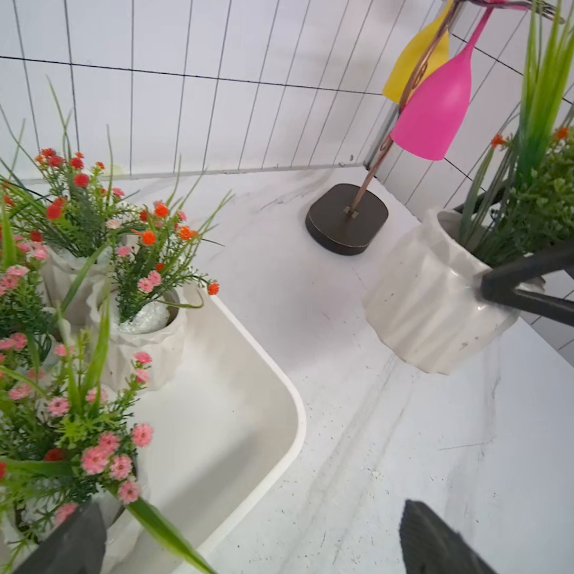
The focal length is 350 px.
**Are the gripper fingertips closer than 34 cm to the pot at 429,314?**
yes

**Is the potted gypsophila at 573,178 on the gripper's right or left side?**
right

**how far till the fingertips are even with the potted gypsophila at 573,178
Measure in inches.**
5.5 in

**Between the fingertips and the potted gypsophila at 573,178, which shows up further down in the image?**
the fingertips

